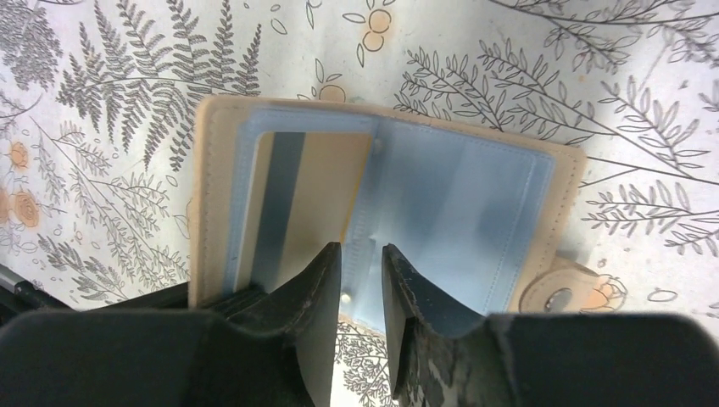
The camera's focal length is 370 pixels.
How far does the camera sit from the card holder seen at x=475, y=195 (cm)?
approximately 14.7 cm
Could you estimate how far pixel x=323, y=170 is from the camera (cm)?
approximately 13.8 cm
Could you estimate how far pixel x=191, y=149 is from the camera (cm)?
approximately 19.8 cm
Please report how much more distance separates the camera from pixel x=110, y=50 than from pixel x=341, y=162. Measure in cm.
approximately 5.9 cm
What's the z-distance of pixel x=415, y=342 from the camera (cm)?
approximately 6.6 cm
If you measured from the camera, would pixel x=49, y=216 or pixel x=182, y=47 be closer?
pixel x=182, y=47
